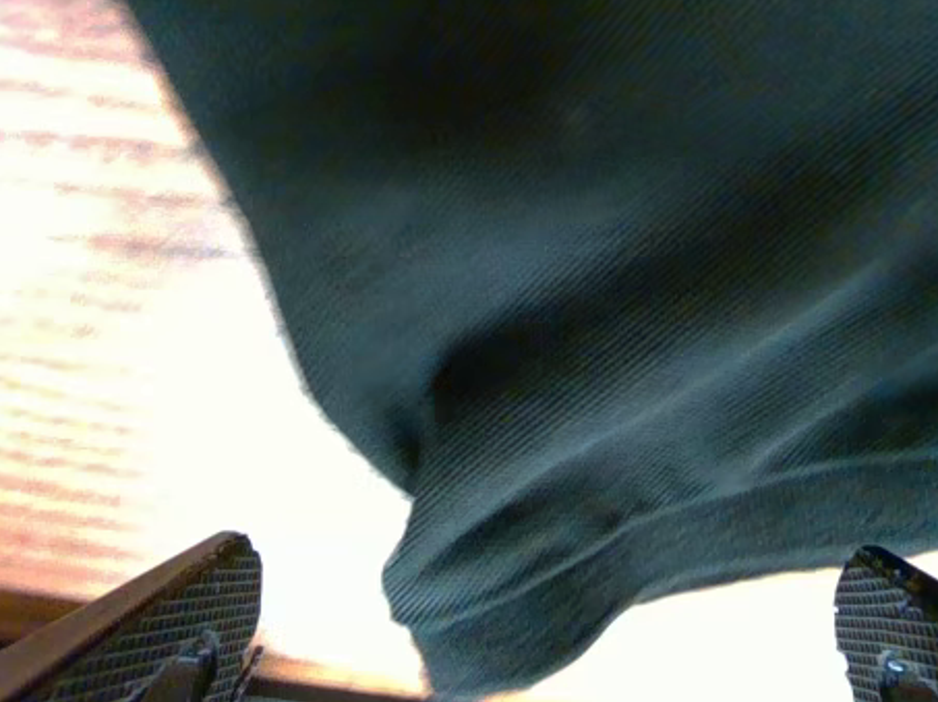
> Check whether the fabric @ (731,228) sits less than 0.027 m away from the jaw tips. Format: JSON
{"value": false}
